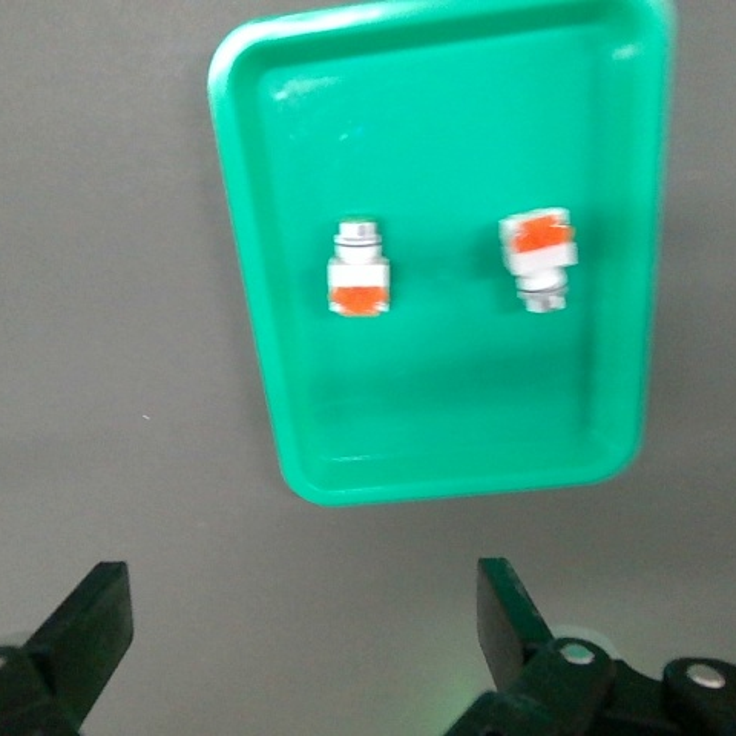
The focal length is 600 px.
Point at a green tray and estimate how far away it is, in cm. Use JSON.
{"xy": [439, 118], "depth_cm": 37.2}
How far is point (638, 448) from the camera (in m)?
0.46
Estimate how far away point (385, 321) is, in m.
0.43
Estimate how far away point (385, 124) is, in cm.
37.4
